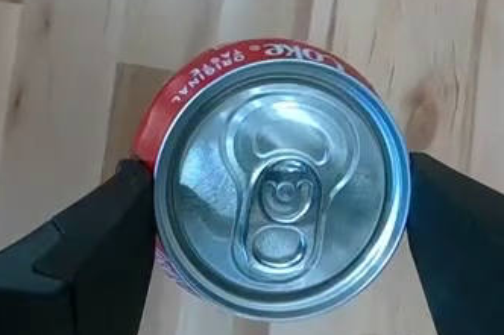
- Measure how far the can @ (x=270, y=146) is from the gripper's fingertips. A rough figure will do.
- Approx. 15mm
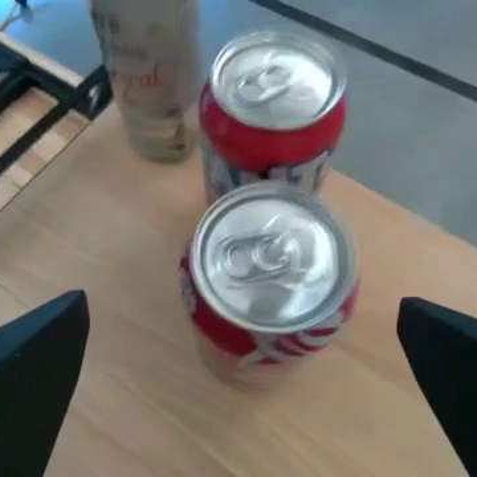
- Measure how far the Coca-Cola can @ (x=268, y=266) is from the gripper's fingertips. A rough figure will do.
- Approx. 37mm
